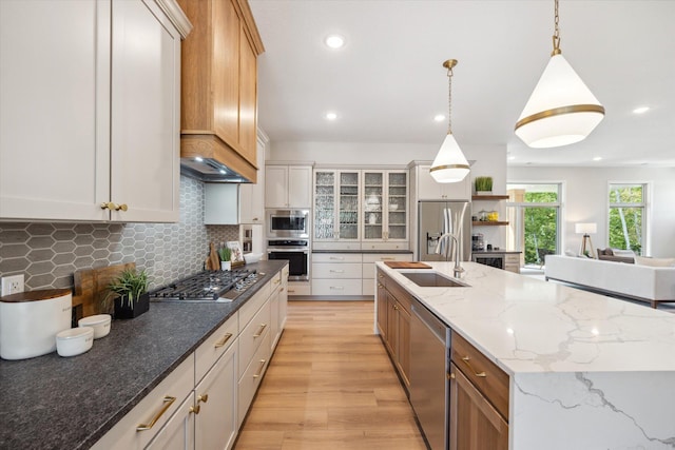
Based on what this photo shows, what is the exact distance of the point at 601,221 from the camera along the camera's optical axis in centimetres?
728

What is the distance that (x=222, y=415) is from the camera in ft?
4.40

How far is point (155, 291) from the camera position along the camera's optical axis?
5.72ft

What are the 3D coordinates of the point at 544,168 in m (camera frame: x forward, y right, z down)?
(7.32, 5.48, -1.51)

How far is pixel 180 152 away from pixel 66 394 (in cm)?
115

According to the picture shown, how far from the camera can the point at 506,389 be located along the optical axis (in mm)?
856

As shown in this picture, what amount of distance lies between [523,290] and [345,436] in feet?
4.81

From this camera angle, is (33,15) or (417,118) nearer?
(33,15)

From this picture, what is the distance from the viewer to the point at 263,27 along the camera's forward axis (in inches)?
86.2

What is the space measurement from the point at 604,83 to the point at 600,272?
11.7 feet

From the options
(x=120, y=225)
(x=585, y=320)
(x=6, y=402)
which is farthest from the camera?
(x=120, y=225)

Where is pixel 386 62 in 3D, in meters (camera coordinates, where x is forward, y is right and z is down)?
(2.62, 0.47, -1.54)

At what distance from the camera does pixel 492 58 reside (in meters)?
2.57

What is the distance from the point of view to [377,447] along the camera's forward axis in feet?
5.38

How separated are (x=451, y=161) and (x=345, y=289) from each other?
2.94 metres

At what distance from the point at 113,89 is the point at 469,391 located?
5.75 feet

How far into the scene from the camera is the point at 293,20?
2098mm

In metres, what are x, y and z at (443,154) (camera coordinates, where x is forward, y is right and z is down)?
(2.59, 0.99, -0.66)

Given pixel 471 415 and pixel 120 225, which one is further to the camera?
pixel 120 225

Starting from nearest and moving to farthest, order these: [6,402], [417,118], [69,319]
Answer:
[6,402], [69,319], [417,118]

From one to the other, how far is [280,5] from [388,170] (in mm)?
3377

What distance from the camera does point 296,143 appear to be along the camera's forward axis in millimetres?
5176

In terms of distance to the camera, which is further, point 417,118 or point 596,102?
point 417,118
